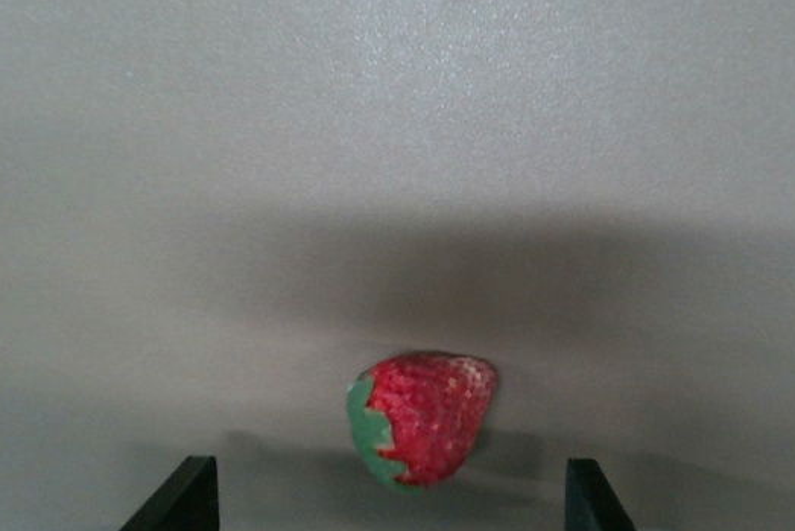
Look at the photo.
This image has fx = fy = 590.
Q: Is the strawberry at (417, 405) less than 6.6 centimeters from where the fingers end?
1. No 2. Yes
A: 2
